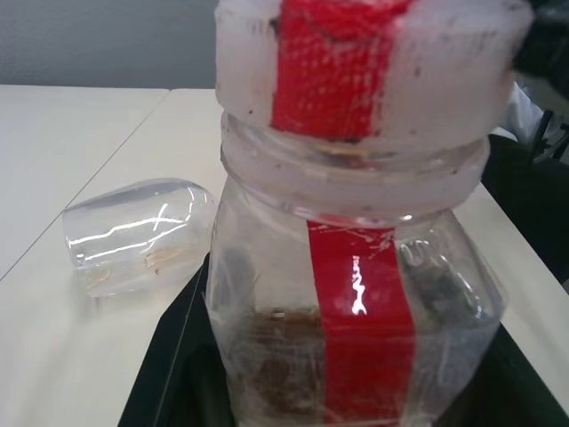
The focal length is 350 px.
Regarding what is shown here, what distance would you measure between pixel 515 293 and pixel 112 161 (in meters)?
0.392

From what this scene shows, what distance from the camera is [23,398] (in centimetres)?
17.9

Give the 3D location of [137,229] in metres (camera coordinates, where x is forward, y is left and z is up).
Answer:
(0.217, 0.092, -0.009)

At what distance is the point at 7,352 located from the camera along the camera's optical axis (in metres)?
0.198

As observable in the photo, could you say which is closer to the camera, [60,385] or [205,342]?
[205,342]

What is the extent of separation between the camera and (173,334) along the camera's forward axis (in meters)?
0.063

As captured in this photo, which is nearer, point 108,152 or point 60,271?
point 60,271

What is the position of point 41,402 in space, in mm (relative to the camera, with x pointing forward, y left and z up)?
(177, 124, -96)

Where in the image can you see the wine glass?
(137, 233)

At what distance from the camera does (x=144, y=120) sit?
0.465 metres

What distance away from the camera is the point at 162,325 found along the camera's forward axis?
0.095 meters

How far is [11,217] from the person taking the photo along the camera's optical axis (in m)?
0.296

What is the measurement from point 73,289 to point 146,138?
24.0 cm

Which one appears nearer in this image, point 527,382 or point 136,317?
point 527,382

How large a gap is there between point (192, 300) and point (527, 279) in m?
0.278

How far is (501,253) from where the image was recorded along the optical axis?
28.2 cm

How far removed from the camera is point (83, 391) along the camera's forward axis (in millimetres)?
181

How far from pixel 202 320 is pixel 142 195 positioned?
7.23 inches
